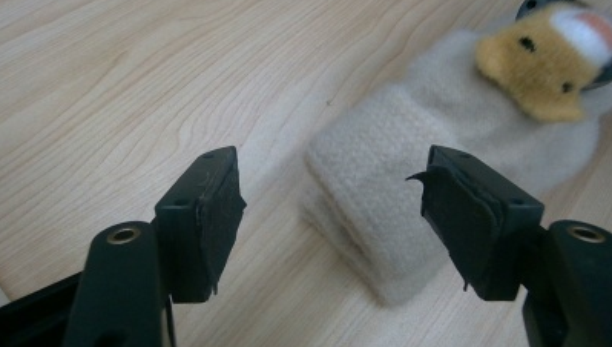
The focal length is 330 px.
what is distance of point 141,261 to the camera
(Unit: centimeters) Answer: 6.4 cm
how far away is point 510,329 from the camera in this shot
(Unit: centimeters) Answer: 16.5 cm
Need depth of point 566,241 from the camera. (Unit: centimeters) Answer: 6.3 cm
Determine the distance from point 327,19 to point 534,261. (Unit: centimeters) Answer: 22.3 cm
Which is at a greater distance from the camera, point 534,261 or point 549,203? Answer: point 549,203
